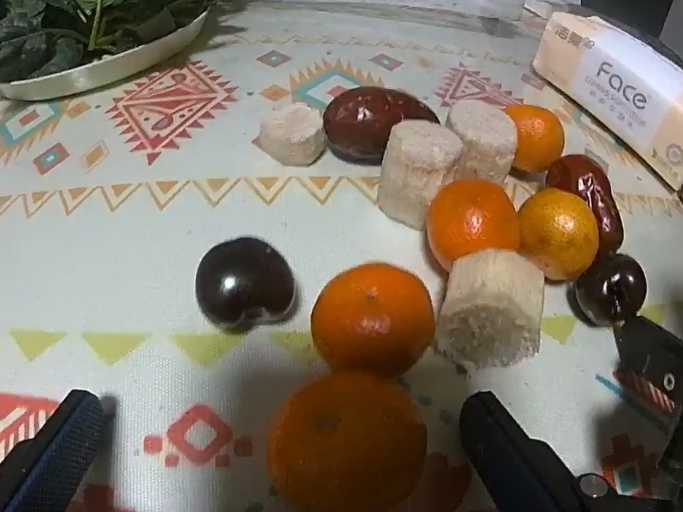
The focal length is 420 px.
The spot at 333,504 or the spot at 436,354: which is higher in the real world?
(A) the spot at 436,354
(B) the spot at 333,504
(B)
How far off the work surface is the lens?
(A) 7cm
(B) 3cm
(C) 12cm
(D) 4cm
(C)
